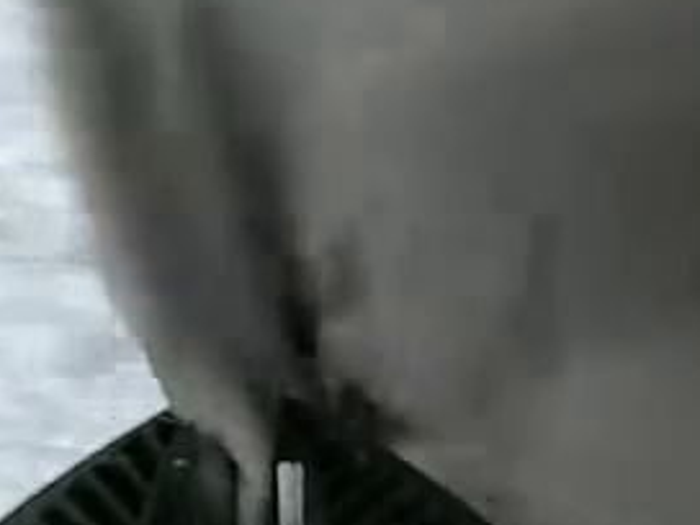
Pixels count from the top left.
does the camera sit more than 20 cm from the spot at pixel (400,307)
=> no
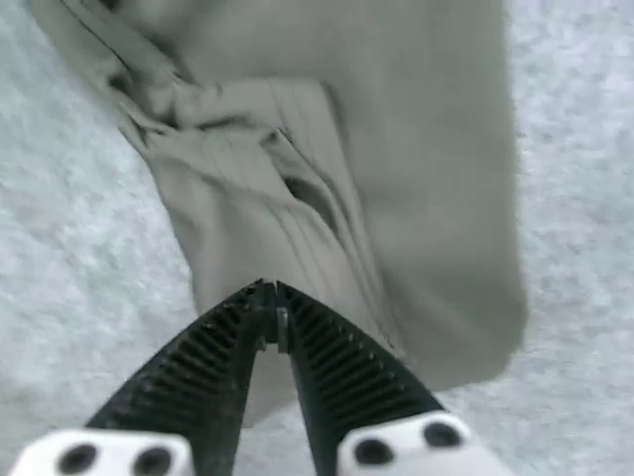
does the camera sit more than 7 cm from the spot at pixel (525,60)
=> yes
